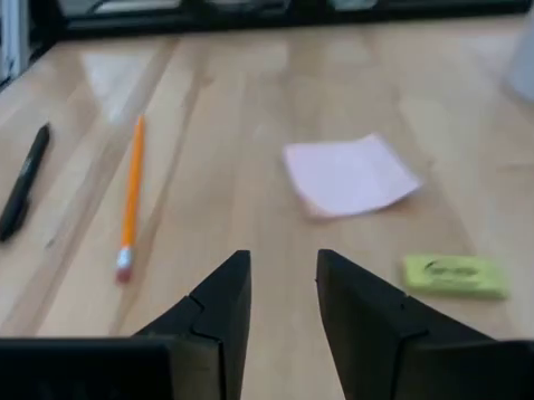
> Along the line the hand is pointing, how far ahead of the fingertips does the pencil at [137, 145] lie? No need to be exact. Reply in plain English.
20cm more.
> Give the straight-line distance between the black pen at [11, 221] and the tool tip. No need to be exact. Reply in plain English.
Around 21cm to the black pen at [11, 221].
> The gripper needs to line up with the pencil at [137, 145]; what side-to-side move does that take? No need to be exact. Reply in plain English.
Looks like 10cm left.
